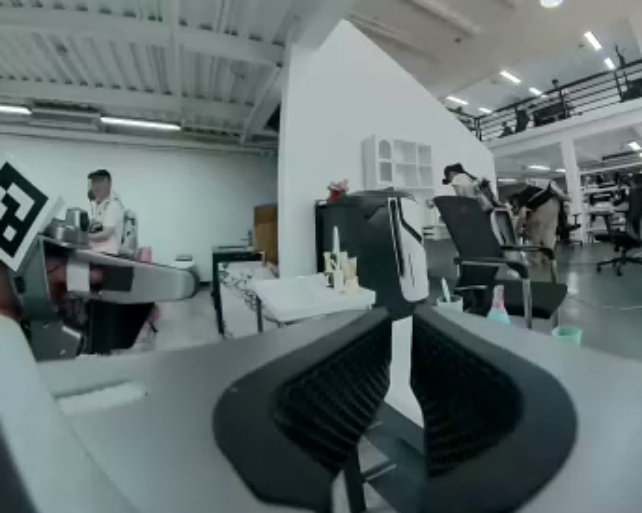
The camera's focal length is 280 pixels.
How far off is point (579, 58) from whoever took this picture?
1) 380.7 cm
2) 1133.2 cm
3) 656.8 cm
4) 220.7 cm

1

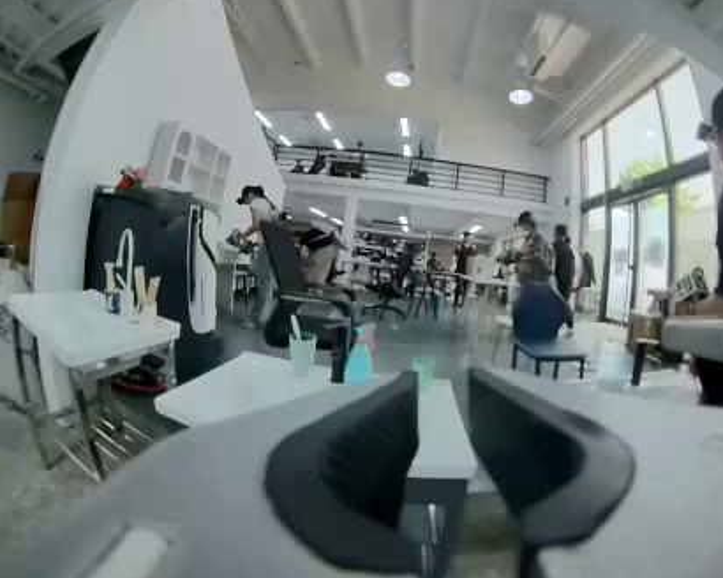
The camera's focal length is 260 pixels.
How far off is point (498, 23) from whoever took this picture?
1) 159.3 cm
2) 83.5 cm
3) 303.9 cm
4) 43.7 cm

3

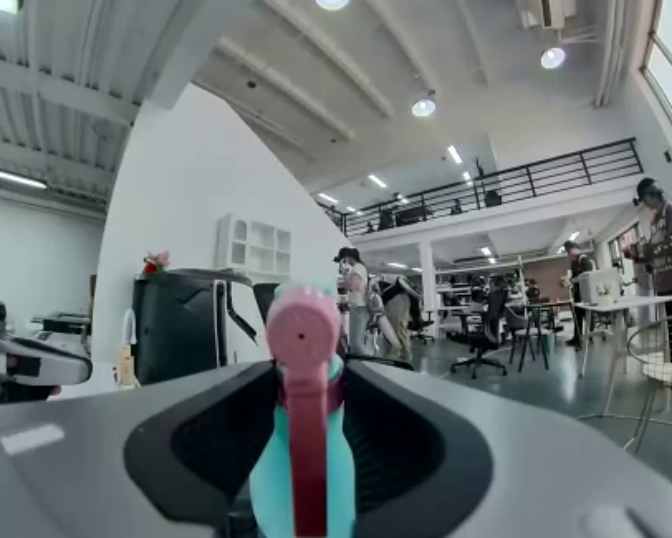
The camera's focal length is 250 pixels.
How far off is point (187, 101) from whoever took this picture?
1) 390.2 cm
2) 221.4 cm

2

